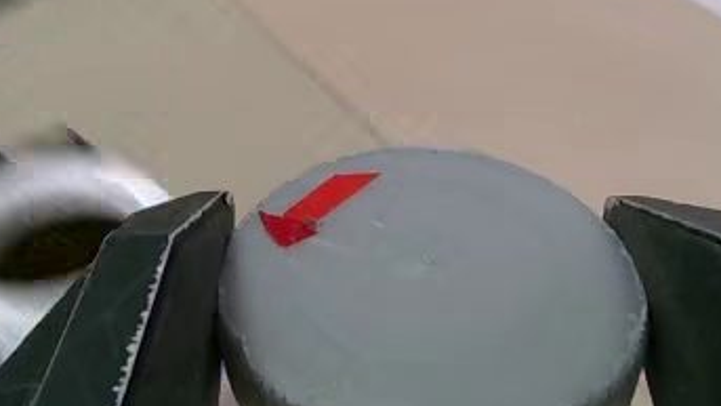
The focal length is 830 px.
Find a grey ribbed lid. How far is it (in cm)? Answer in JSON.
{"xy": [438, 343], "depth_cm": 8.3}
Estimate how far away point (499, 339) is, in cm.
8.4
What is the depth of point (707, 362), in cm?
7.8
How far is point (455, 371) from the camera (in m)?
0.081
